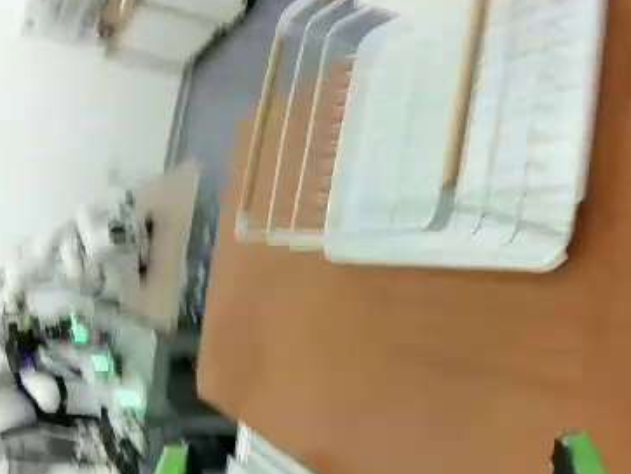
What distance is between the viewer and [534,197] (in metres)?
0.53

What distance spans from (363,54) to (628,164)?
20.25 inches

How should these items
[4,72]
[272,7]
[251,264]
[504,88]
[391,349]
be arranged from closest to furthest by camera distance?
[504,88] < [391,349] < [251,264] < [272,7] < [4,72]

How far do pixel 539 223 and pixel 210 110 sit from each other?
4.64 m

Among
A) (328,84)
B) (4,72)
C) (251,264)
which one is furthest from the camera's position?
(4,72)

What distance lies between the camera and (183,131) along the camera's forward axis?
5486 millimetres

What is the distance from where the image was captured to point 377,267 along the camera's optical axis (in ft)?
2.49

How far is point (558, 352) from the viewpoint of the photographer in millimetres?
482

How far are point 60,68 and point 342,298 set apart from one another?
16.591 ft

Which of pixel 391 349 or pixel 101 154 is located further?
pixel 101 154

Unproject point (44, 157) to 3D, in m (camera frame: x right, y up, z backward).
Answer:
(-2.315, 0.706, -5.047)

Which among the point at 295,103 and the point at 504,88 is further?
the point at 295,103

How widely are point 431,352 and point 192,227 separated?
1.63m

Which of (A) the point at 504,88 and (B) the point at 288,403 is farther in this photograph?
(B) the point at 288,403

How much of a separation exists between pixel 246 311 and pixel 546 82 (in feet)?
2.34

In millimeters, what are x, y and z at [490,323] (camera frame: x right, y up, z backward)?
(162, -79, -566)

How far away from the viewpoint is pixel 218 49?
5.13 meters

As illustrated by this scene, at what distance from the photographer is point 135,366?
2323mm

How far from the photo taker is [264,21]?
4.24 metres

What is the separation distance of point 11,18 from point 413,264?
5379 millimetres

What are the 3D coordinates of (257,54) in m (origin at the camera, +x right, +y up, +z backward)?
(-0.416, 1.252, -4.229)

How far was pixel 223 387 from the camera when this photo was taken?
44.81 inches

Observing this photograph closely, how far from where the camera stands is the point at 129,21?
4730mm
